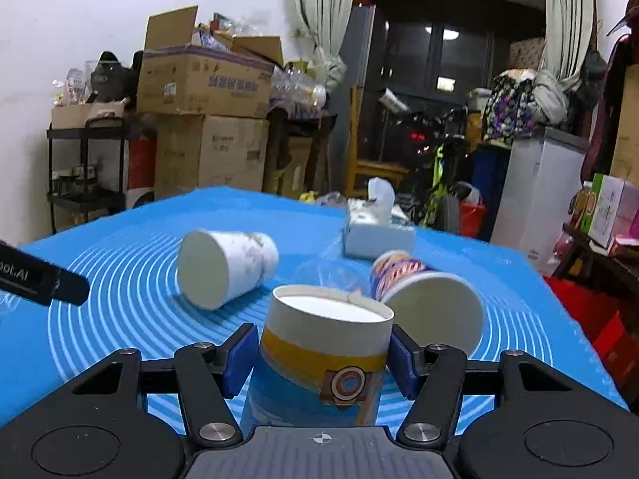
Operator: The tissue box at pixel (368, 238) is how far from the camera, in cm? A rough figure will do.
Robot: 45 cm.
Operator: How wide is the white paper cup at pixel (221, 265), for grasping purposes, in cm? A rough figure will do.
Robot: 6 cm.
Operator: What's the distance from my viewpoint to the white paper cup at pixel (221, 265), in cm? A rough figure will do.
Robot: 27 cm.
